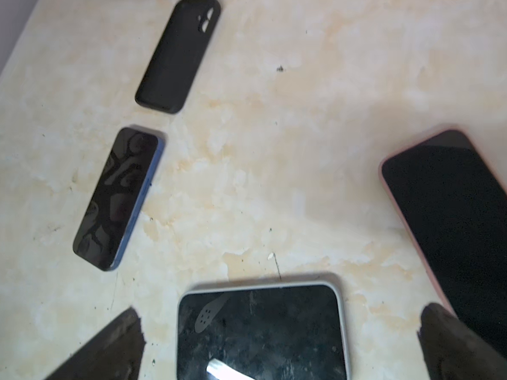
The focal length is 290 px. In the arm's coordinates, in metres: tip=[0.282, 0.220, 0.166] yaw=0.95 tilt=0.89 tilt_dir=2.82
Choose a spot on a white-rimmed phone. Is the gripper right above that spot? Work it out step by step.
White-rimmed phone: at (261, 340)
Where the gripper would land: (343, 294)
Offset right in the image ≈ -0.068 m
Offset up in the image ≈ -0.032 m
Image right, in the arm's axes = (cos(yaw), sin(yaw)) = (cos(0.95), sin(0.95)) = (0.582, 0.813)
Image up, in the arm's axes = (-sin(yaw), cos(yaw)) = (-0.813, 0.582)
Move = offset right × image right + offset up × image up = -0.068 × (0.582, 0.813) + (-0.032) × (-0.813, 0.582) = (-0.014, -0.074) m
Target = tip + move = (0.282, 0.220) + (-0.014, -0.074) = (0.268, 0.146) m
Distance to move = √((-0.014)² + (-0.074)²) = 0.075 m
Lined up (within 0.02 m)? 0.075 ≥ 0.02, so no
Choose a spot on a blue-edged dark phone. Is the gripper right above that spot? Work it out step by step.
Blue-edged dark phone: at (117, 198)
Where the gripper would land: (343, 294)
Offset right in the image ≈ -0.244 m
Offset up in the image ≈ 0.092 m
Image right, in the arm's axes = (cos(yaw), sin(yaw)) = (cos(0.95), sin(0.95)) = (0.582, 0.813)
Image up, in the arm's axes = (-sin(yaw), cos(yaw)) = (-0.813, 0.582)
Move = offset right × image right + offset up × image up = -0.244 × (0.582, 0.813) + 0.092 × (-0.813, 0.582) = (-0.217, -0.145) m
Target = tip + move = (0.282, 0.220) + (-0.217, -0.145) = (0.065, 0.075) m
Distance to move = √((-0.217)² + (-0.145)²) = 0.261 m
Lined up (within 0.02 m)? 0.261 ≥ 0.02, so no
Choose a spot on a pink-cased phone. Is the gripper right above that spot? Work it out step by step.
Pink-cased phone: at (485, 246)
Where the gripper would land: (343, 294)
Offset right in the image ≈ 0.102 m
Offset up in the image ≈ 0.030 m
Image right, in the arm's axes = (cos(yaw), sin(yaw)) = (cos(0.95), sin(0.95)) = (0.582, 0.813)
Image up, in the arm's axes = (-sin(yaw), cos(yaw)) = (-0.813, 0.582)
Move = offset right × image right + offset up × image up = 0.102 × (0.582, 0.813) + 0.030 × (-0.813, 0.582) = (0.035, 0.100) m
Target = tip + move = (0.282, 0.220) + (0.035, 0.100) = (0.317, 0.320) m
Distance to move = √(0.035² + 0.100²) = 0.106 m
Lined up (within 0.02 m)? 0.106 ≥ 0.02, so no
